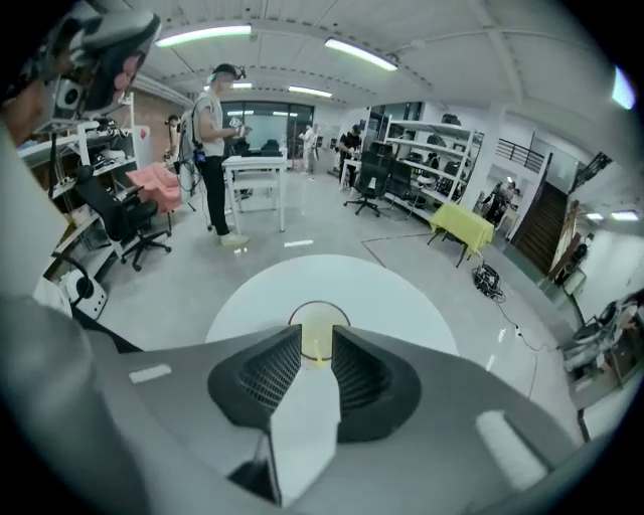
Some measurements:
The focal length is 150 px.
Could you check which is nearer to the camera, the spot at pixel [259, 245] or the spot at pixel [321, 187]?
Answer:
The spot at pixel [259, 245]
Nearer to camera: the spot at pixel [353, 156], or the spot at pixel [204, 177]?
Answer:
The spot at pixel [204, 177]
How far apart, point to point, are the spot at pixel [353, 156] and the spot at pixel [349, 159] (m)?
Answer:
Approx. 0.12 m
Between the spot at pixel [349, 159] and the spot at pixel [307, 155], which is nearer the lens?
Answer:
The spot at pixel [349, 159]
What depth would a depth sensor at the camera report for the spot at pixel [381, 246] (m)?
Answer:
Approx. 1.82 m
